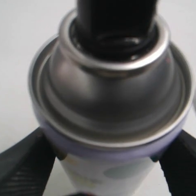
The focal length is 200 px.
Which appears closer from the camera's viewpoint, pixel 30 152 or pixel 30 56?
pixel 30 152

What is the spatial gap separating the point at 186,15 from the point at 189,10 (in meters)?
0.014

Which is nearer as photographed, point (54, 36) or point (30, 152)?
point (30, 152)

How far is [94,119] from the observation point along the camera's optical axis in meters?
0.084

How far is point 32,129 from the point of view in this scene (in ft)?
0.844

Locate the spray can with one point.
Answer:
(110,102)

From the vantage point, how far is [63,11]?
37.4 cm

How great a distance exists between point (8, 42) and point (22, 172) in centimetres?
30.8

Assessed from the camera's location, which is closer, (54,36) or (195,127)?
(195,127)

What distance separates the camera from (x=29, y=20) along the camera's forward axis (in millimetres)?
365

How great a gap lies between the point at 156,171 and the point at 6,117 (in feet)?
0.804

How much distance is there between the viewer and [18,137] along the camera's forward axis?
0.830 ft

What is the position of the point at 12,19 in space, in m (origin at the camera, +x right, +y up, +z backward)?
(-0.154, 0.142, -0.367)

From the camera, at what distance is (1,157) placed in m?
0.081

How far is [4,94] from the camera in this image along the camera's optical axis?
0.286 m

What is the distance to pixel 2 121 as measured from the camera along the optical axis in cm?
26.5

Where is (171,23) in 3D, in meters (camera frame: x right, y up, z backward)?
(0.127, 0.129, -0.340)

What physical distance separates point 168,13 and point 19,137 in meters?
0.312
